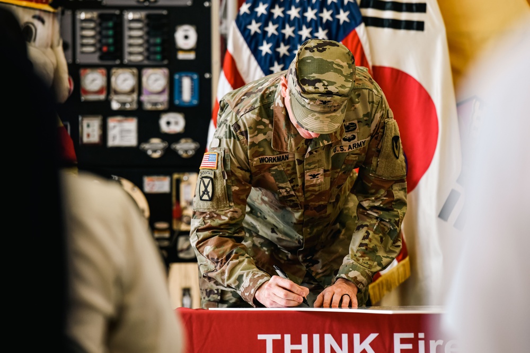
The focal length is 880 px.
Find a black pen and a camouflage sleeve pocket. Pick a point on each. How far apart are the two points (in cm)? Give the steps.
Black pen: at (285, 277), depth ≈ 244.0 cm
Camouflage sleeve pocket: at (211, 184), depth ≈ 233.8 cm
Difference across the image ≈ 32.5 cm
Depth difference = 244.0 − 233.8 = 10.2 cm
Straight-line distance = √(difference across the image² + depth difference²) = √(32.5² + 10.2²) = 34.1 cm
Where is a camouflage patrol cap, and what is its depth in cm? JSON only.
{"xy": [321, 84], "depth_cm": 221.2}
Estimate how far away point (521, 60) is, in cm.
148.5
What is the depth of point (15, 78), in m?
1.269
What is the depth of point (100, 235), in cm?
132.4
